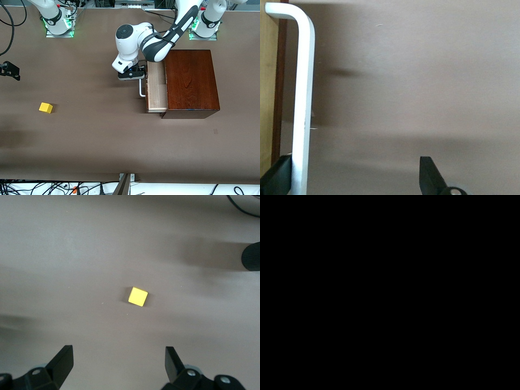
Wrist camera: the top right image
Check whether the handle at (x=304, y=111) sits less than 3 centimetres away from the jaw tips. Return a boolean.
False

